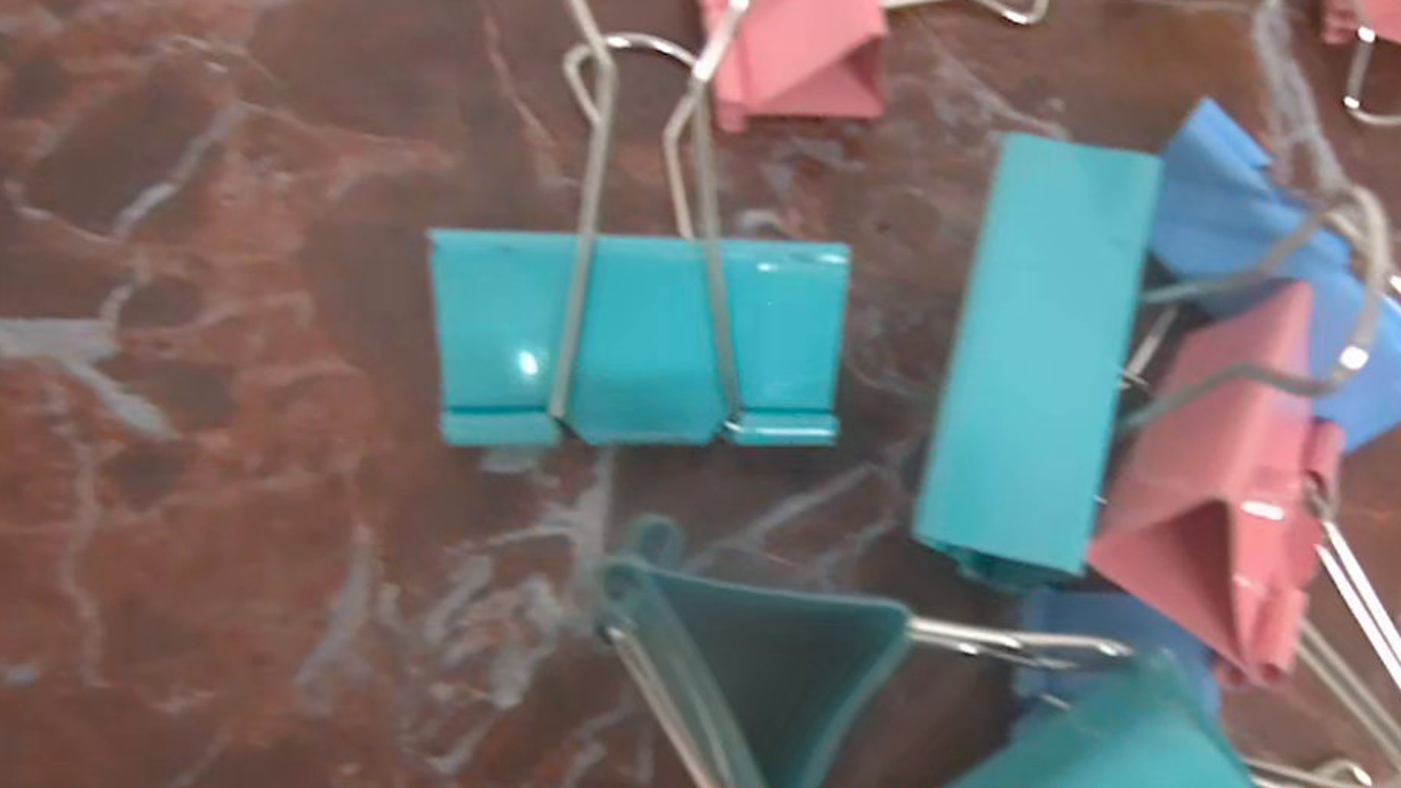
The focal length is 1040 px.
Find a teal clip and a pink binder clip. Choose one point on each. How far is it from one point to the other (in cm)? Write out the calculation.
Teal clip: pixel (1056, 274), depth ≈ 12.7 cm
Pink binder clip: pixel (1220, 504), depth ≈ 12.2 cm
Offset in the image plane ≈ 3.2 cm
Depth offset = 12.7 - 12.2 = 0.5 cm
Distance = sqrt(offset in the image plane^2 + depth offset^2) = sqrt(3.2^2 + 0.5^2) = 3.2 cm
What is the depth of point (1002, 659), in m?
0.14
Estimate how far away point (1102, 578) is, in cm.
13.3
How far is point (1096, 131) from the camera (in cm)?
16.7
